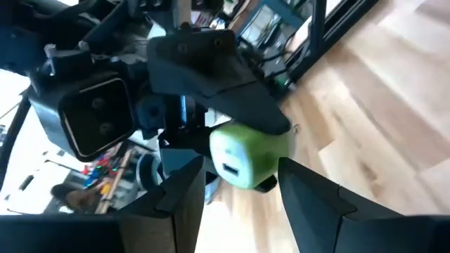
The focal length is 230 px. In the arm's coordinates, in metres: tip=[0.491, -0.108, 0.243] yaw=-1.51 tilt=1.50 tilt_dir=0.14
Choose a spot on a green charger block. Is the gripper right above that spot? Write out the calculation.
Green charger block: at (246, 156)
Going straight down, the gripper lands at: (247, 167)
Error right in the image: about 0.006 m
Error up in the image: about -0.001 m
Image right, in the arm's axes = (cos(yaw), sin(yaw)) = (cos(-1.51), sin(-1.51)) = (0.061, -0.998)
Image up, in the arm's axes = (-sin(yaw), cos(yaw)) = (0.998, 0.061)
Move = error right * image right + error up * image up = 0.006 * (0.061, -0.998) + (-0.001) * (0.998, 0.061) = (-0.001, -0.006) m
Goal = tip + move = (0.491, -0.108) + (-0.001, -0.006) = (0.490, -0.114) m
Length of the move = sqrt((-0.001)^2 + (-0.006)^2) = 0.006 m
Lined up (within 0.02 m)? 0.006 < 0.02, so yes
